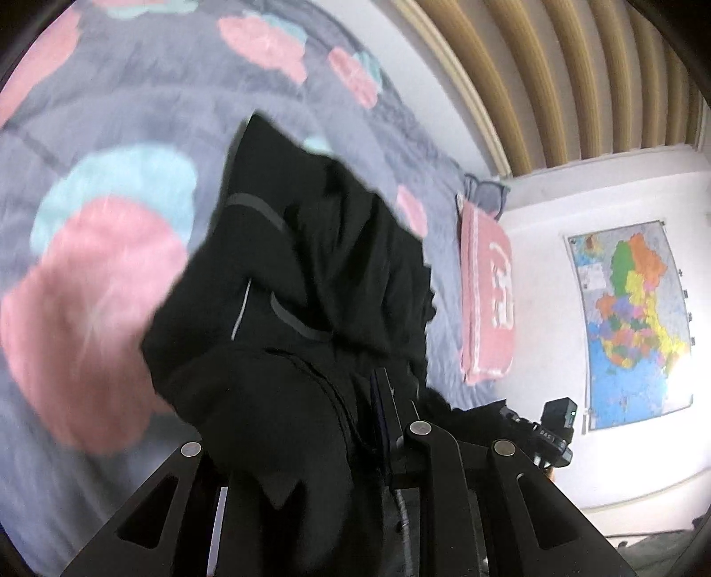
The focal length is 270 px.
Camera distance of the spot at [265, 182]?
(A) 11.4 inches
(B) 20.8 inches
A
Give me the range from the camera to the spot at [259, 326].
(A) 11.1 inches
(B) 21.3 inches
A
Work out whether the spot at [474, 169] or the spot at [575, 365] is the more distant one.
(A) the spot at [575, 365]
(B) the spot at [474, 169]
B
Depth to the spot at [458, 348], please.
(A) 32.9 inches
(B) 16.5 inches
A
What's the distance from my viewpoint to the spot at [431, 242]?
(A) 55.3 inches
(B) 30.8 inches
B
